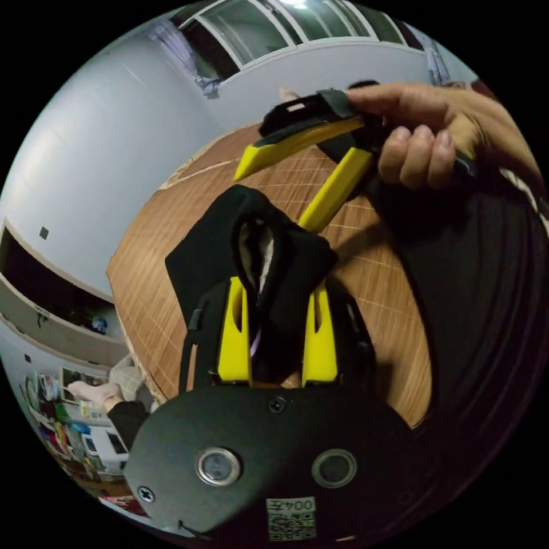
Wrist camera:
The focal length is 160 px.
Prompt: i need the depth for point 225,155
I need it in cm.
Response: The depth is 78.9 cm.

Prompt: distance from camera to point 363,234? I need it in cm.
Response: Point 363,234 sits about 28.2 cm away.

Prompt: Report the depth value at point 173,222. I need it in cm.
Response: Maybe 61.1 cm.

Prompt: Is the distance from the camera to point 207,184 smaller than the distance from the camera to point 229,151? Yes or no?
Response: Yes

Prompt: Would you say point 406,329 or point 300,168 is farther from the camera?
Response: Point 300,168 is the farther one.

